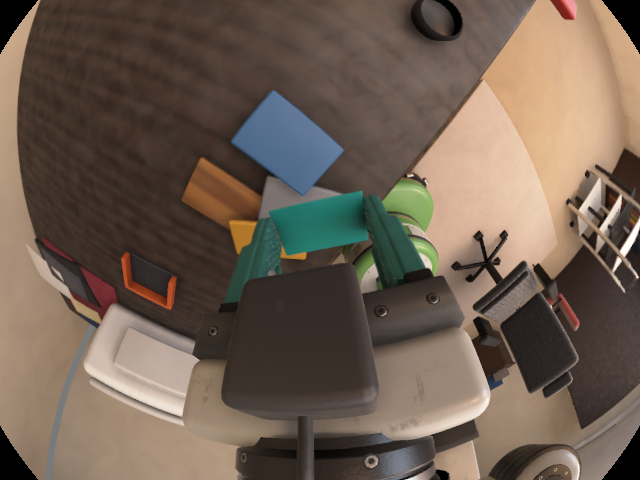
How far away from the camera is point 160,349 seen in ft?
1.569

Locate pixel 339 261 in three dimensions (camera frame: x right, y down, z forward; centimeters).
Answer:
(12.7, 14.0, 144.4)

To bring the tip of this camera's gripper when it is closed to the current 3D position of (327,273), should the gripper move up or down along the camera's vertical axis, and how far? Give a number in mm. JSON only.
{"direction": "down", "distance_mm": 20}

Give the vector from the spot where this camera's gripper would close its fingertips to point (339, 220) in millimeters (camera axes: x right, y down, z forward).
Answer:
(14, -1, -1)

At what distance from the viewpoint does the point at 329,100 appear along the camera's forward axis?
0.832 ft

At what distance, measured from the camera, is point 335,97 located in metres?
0.251

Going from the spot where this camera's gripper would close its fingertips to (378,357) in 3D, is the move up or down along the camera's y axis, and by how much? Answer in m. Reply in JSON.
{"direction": "down", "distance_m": 0.044}

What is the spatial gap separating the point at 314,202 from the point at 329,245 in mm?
39

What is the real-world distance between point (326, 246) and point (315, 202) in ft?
0.127

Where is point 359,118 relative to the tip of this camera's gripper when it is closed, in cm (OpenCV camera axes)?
(5.4, -15.3, 11.2)

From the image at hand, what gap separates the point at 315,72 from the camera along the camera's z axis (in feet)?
0.752

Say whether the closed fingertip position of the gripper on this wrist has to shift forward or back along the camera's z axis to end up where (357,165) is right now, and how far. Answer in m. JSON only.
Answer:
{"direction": "forward", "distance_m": 0.155}

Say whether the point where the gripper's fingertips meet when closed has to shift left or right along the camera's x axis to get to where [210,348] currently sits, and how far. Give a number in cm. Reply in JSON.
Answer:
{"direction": "left", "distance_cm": 3.9}

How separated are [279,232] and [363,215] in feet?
0.202

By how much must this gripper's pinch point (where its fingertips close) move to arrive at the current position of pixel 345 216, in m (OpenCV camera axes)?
(0.018, -0.004, -0.003)

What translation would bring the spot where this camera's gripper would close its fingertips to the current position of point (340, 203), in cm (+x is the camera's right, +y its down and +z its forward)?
(1.4, -1.2, -1.0)

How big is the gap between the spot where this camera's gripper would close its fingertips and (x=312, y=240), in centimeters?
1.6

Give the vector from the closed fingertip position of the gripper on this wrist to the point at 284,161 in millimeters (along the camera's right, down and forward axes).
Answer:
(-48, -93, 126)

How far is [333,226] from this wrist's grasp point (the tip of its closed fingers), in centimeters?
1.0

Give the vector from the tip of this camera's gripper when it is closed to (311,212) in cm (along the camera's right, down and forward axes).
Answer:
(-0.6, -0.7, -0.6)
